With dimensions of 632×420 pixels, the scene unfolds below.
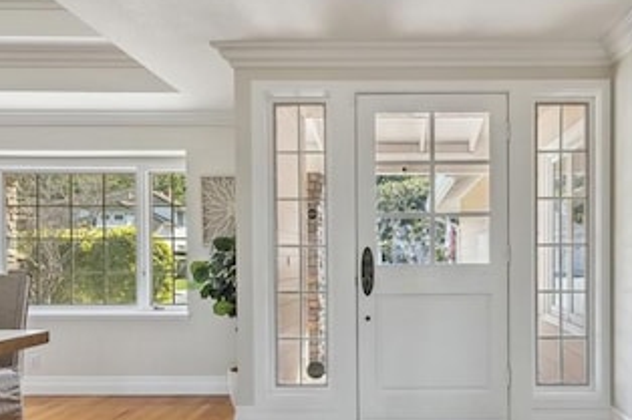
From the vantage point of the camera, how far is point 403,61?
3935 millimetres

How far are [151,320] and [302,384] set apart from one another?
74.8 inches

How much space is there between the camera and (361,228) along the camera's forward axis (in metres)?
3.97

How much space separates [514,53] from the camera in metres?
3.81

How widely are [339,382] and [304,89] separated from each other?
1855 mm

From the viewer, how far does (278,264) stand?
407 cm

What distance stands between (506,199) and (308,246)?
50.6 inches

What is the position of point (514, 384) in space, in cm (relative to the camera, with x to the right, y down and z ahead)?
(126, 111, 375)

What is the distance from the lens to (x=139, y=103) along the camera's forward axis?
520cm

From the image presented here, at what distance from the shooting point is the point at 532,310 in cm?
377

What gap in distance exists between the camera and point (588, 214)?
3777 mm

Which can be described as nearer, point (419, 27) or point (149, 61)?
point (419, 27)

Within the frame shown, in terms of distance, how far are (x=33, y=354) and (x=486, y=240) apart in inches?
150

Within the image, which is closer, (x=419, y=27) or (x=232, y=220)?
(x=419, y=27)

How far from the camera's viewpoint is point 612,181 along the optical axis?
3672 mm

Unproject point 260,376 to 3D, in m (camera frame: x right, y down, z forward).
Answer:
(-0.33, 1.06, 3.97)

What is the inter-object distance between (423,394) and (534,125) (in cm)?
184

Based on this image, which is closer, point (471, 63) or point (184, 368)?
point (471, 63)

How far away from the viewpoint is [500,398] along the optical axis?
149 inches

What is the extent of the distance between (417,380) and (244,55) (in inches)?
90.1

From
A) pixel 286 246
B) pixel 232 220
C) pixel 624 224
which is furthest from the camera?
pixel 232 220

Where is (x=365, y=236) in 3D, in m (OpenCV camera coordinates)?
(0.33, 0.17, 3.96)

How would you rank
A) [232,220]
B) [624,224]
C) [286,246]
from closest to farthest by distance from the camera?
[624,224] → [286,246] → [232,220]
